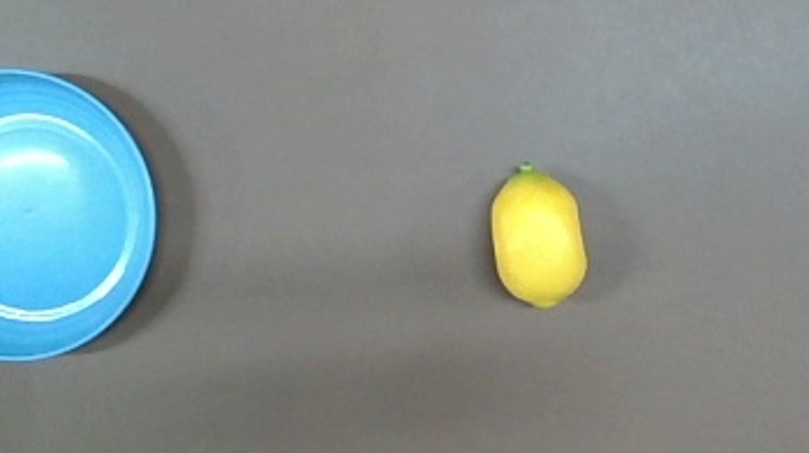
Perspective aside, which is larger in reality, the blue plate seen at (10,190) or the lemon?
The blue plate
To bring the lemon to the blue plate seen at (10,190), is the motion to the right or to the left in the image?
Left
